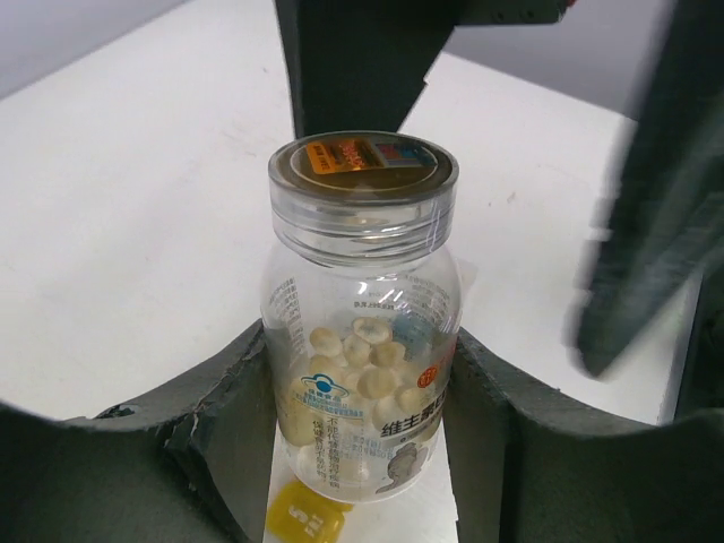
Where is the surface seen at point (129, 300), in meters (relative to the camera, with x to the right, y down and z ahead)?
(-0.185, 0.019, 0.349)

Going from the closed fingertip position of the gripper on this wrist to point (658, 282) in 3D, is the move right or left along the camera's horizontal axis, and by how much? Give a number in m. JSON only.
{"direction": "right", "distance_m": 0.051}

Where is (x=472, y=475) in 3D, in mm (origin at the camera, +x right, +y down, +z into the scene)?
(25, 45, 99)

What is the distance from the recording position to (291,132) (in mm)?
470

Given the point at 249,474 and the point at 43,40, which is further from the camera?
the point at 43,40

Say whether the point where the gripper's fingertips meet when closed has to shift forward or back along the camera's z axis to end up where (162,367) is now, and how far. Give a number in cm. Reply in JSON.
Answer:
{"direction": "forward", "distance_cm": 16.9}

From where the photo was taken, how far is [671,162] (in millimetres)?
62

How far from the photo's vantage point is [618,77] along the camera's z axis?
52.8cm

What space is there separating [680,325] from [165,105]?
0.546m

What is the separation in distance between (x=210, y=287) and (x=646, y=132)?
339mm

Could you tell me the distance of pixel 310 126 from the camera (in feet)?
0.409

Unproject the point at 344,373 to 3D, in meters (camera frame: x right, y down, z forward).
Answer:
(-0.004, 0.022, 0.102)

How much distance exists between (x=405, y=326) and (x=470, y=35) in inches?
23.47

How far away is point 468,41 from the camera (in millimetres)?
584

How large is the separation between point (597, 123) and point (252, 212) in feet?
1.295

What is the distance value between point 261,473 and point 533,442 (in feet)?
0.249

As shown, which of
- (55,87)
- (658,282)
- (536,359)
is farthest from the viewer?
(55,87)

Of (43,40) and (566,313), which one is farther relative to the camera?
(43,40)

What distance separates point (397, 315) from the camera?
0.316 ft

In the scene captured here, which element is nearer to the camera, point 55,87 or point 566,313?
point 566,313

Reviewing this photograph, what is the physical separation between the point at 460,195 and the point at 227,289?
0.760ft

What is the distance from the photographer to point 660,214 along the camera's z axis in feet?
0.214

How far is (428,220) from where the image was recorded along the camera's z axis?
3.39 inches

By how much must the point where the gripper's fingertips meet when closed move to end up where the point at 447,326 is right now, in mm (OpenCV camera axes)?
(20, -6, -44)

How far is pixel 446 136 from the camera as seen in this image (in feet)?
1.558

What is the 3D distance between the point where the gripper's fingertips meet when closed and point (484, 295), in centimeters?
23.5

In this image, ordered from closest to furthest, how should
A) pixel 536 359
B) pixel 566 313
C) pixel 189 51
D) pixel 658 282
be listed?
pixel 658 282
pixel 536 359
pixel 566 313
pixel 189 51
